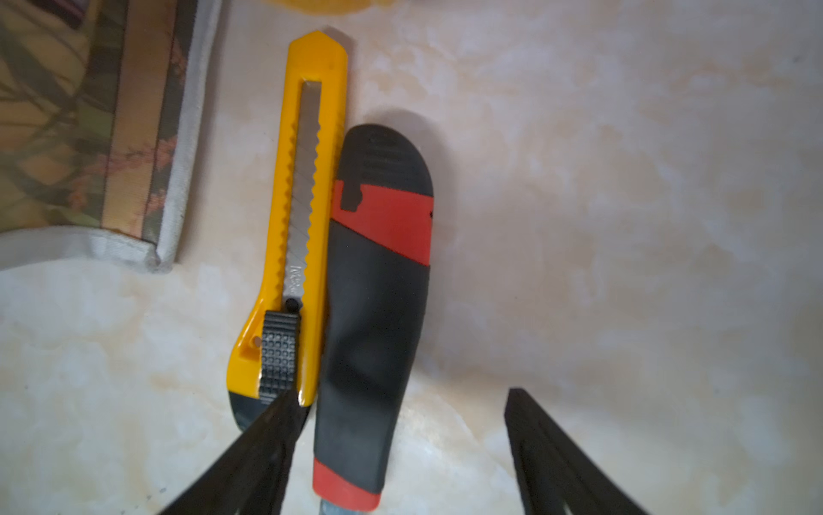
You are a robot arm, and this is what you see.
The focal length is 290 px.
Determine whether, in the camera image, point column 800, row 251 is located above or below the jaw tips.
above
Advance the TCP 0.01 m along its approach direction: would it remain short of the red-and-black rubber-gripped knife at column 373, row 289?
yes
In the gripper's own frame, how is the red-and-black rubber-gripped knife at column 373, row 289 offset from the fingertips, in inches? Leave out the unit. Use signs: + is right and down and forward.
(-0.4, -1.1, 1.0)
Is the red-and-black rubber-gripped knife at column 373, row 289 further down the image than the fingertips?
no
